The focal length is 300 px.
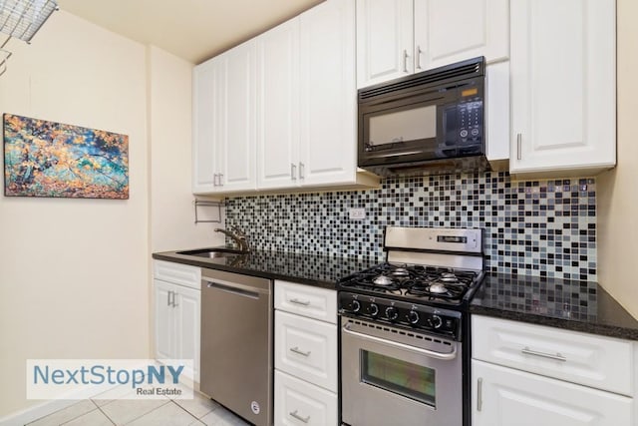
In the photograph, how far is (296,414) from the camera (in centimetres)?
152

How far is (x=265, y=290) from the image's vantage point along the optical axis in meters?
1.62

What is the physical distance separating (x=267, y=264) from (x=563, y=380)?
141 cm

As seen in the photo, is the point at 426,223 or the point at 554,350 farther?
the point at 426,223

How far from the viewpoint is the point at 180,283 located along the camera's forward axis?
2117mm

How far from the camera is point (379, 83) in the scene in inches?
62.0

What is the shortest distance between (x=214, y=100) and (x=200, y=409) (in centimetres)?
221

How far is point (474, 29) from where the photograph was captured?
52.9 inches

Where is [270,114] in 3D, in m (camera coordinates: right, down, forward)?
(-0.33, -0.67, 2.08)

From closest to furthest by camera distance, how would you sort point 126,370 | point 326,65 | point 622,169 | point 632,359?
point 632,359 → point 622,169 → point 326,65 → point 126,370

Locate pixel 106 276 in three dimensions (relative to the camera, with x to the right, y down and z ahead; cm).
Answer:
(-150, 45, 214)

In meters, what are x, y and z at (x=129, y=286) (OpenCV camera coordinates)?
(-1.41, 0.55, 2.26)

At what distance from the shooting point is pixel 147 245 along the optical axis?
2.36 m

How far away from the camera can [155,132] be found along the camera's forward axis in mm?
2357

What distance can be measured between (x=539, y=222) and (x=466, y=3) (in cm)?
108

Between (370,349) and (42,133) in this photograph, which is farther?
(42,133)

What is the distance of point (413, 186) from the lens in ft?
6.05

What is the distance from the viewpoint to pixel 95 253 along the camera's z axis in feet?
6.86

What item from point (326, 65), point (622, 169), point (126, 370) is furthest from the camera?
point (126, 370)

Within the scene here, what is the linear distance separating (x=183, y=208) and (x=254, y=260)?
95 centimetres

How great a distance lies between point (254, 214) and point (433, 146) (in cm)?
168

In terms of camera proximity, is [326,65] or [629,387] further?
[326,65]

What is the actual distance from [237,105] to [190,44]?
24.3 inches
